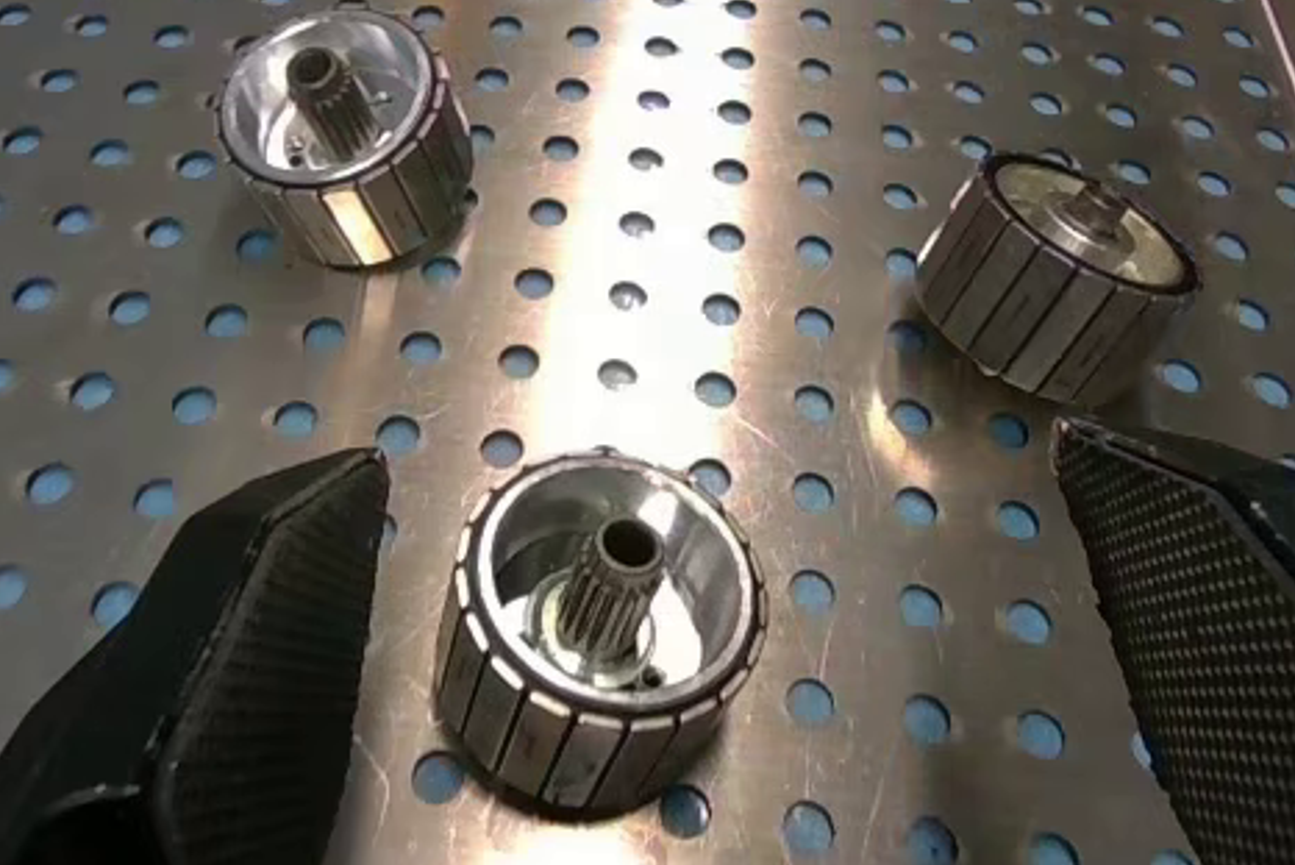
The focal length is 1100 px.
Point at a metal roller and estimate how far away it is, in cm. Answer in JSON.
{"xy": [1051, 279], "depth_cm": 15.0}
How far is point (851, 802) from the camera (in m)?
0.133
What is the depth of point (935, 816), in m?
0.132
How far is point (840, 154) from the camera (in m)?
0.196
